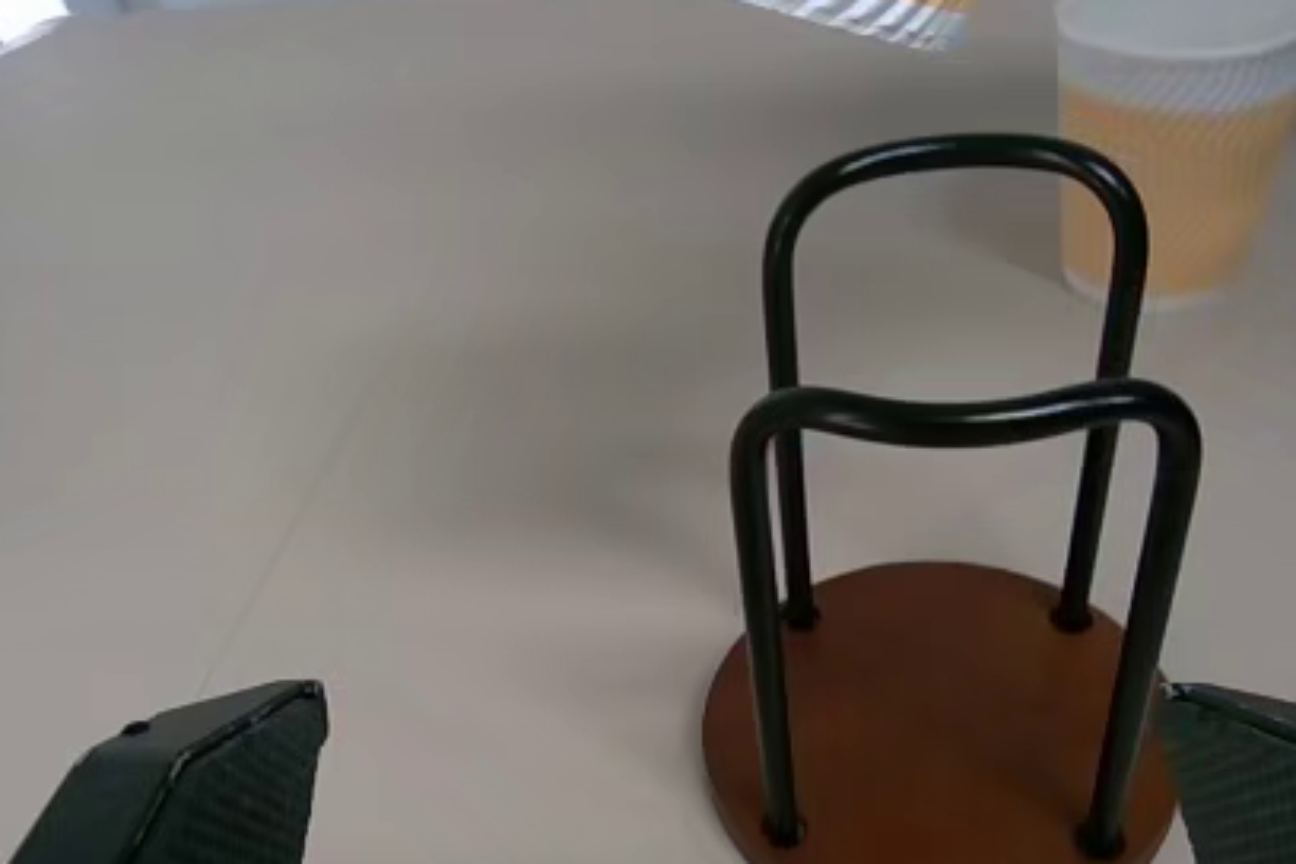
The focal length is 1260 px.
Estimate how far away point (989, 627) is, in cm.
27.1
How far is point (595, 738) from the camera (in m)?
0.283
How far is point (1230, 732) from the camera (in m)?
0.093
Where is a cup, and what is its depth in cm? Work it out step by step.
Pixel: (1183, 49)
Edges: (1062, 84), (1280, 155)
Apparent size = sqrt((1280 - 1062)**2 + (155 - 84)**2) = 229 px
Physical size ~ 6.3 cm
Depth = focal length * physical size / apparent size = 1260 * 6.3 / 229 = 34.7 cm
